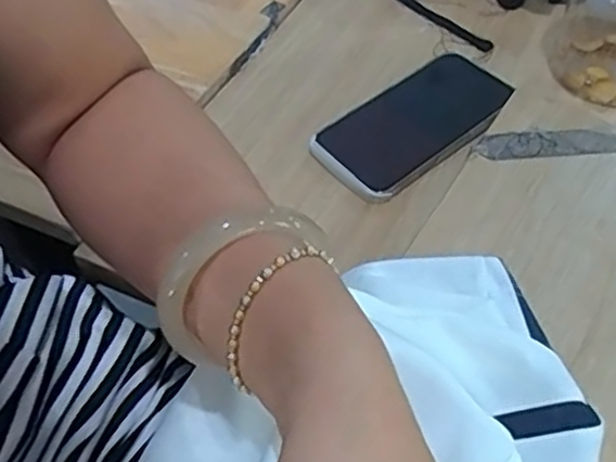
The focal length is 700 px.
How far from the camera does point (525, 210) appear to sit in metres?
0.422

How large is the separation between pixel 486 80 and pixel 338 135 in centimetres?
13.8

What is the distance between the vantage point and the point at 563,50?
1.910ft

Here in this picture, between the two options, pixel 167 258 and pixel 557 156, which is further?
pixel 557 156

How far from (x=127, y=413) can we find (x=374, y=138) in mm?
252

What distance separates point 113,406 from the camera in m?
0.414

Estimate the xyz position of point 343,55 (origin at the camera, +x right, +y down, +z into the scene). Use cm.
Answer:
(3.1, -15.2, 59.3)

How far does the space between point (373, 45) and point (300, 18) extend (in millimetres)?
76

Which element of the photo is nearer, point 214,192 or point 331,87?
point 214,192

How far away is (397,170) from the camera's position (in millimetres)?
501

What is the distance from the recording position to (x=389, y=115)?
53.5 cm

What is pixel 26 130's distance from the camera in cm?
33.8

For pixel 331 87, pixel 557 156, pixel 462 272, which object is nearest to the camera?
pixel 462 272

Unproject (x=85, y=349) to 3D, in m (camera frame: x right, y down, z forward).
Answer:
(-0.126, 0.067, 0.425)

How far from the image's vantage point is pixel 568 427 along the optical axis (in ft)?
1.035

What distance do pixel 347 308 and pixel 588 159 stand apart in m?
0.290

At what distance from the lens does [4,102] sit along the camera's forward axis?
12.74 inches

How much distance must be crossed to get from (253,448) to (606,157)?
0.300 meters

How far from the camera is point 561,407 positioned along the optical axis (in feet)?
1.043

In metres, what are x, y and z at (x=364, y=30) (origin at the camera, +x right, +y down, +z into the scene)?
(0.052, -0.180, 0.613)

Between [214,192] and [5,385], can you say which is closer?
[214,192]

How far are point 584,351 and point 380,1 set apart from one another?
1.321ft

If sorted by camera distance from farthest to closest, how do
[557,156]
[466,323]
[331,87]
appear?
[331,87] > [557,156] > [466,323]
